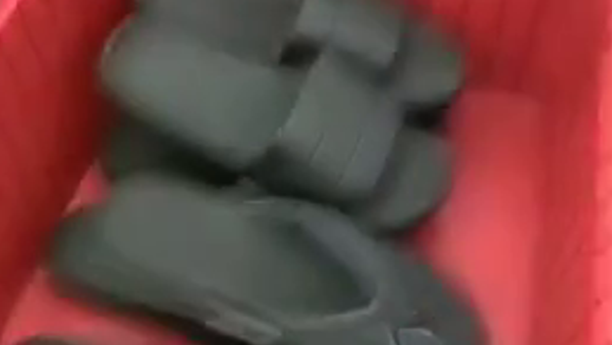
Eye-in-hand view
Q: Could you estimate how far the point at (x=393, y=228) is from the camera (cm)? Tell me briefly.
A: Close to 57.1 cm.
Q: Checking: how far is the point at (x=154, y=204) from my camera right now (cm)? Tell me briefly.
A: It's about 52.9 cm away.
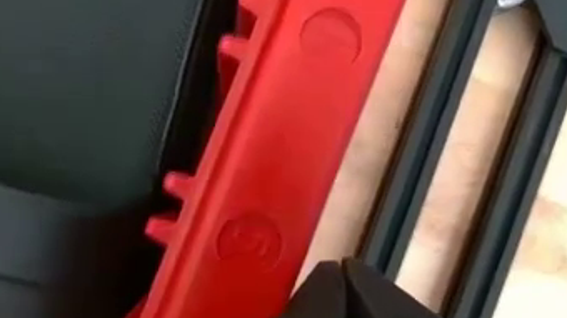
Q: Could you estimate how far the point at (x=270, y=262) is from the camera (cm)? Tell me briefly.
A: Close to 10.2 cm.
Q: Checking: how far is the point at (x=250, y=75) from my camera right now (cm)? Tell me briefly.
A: It's about 10.2 cm away.
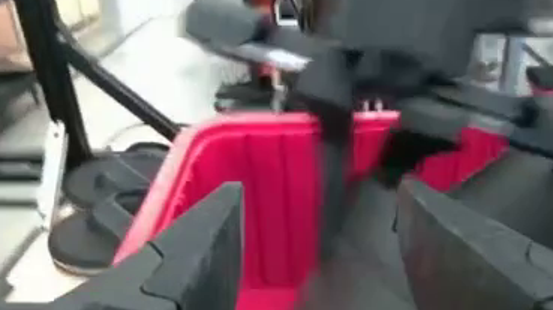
Q: Could you estimate how far the point at (x=456, y=45) is from the camera (cm)? Tell me briefly.
A: Close to 16.5 cm.
Q: Checking: how far is the point at (x=12, y=177) from my camera right now (cm)? Tell me briefly.
A: It's about 78.4 cm away.
